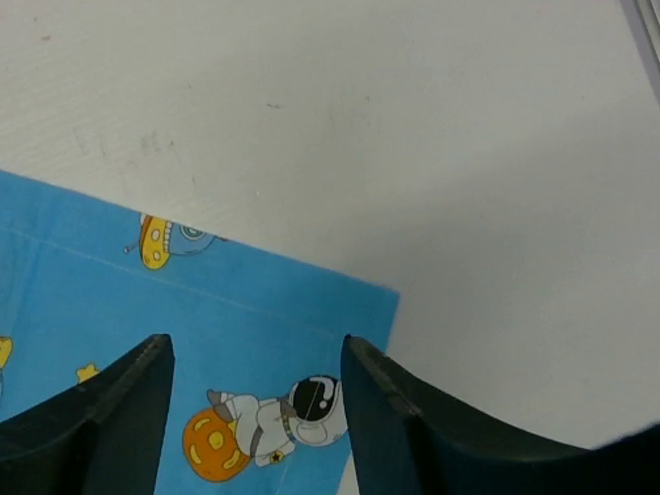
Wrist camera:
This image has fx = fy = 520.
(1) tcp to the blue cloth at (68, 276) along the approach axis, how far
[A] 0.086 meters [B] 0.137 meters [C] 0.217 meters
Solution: A
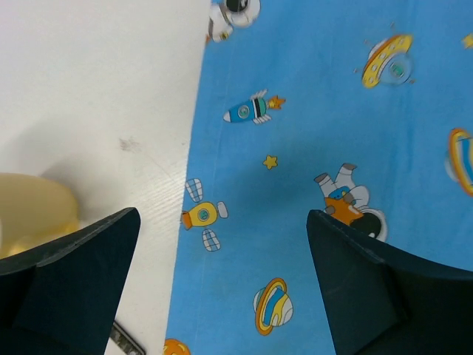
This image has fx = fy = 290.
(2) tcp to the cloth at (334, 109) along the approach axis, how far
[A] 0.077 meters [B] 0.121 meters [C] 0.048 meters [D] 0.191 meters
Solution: B
